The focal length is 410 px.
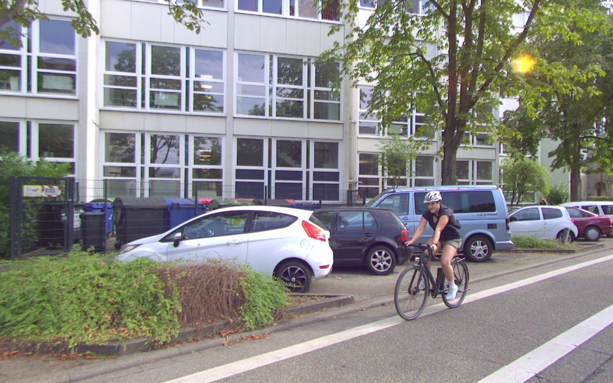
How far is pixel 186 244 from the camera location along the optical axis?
6.64m

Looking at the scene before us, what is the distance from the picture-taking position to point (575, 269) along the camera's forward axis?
30.5ft

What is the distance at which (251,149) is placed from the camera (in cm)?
2267

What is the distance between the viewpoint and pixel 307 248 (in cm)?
659

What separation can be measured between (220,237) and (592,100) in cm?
2425

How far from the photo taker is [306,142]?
1891cm

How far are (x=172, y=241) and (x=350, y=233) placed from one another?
381 centimetres

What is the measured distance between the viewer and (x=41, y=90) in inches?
589

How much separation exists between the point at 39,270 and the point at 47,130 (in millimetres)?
15546

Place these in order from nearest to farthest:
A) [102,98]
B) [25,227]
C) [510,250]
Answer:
[25,227], [510,250], [102,98]

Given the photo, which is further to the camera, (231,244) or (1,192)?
(1,192)

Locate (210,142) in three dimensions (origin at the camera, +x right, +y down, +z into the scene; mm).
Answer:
(-4716, -2309, 19808)

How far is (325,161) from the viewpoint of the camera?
22.3m

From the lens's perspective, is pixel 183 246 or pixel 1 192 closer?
pixel 183 246

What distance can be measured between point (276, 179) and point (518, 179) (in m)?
19.8

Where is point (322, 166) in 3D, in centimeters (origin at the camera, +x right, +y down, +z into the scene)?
(76, -112, 1912)

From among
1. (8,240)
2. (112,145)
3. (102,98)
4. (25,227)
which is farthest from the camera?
(112,145)

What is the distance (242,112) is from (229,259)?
16480 millimetres

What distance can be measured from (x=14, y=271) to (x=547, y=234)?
52.6 ft

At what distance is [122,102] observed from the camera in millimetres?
18449

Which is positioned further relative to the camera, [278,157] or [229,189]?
[278,157]

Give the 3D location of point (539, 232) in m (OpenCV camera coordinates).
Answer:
(7.57, 1.28, 13.38)

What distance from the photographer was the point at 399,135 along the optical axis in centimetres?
2431
